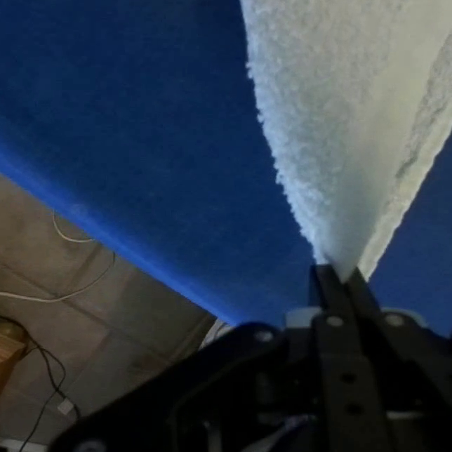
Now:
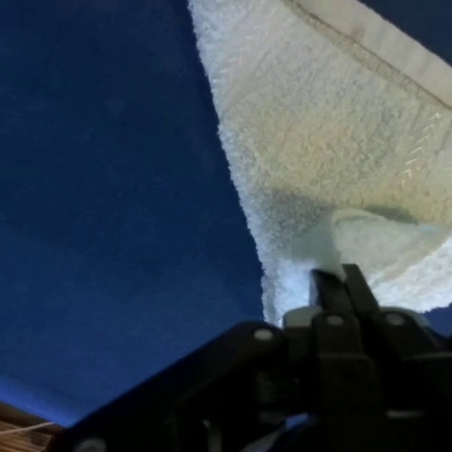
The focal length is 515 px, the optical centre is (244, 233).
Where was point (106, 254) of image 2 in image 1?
out of view
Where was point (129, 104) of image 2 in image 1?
out of view
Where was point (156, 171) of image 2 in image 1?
out of view
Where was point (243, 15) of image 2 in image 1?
out of view
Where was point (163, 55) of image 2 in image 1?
out of view
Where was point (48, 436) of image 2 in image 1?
out of view
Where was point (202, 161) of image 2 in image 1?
out of view
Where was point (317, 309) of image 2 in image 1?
on the gripper
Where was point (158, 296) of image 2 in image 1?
out of view
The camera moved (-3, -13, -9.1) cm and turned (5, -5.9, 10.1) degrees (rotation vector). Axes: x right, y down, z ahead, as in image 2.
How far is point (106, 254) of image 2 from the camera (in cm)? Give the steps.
In image 1: out of view, so can't triangulate
Depth by eye ≈ 25.8 cm
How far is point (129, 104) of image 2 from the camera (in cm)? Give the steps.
In image 1: out of view, so can't triangulate
Depth by eye ≈ 23.7 cm
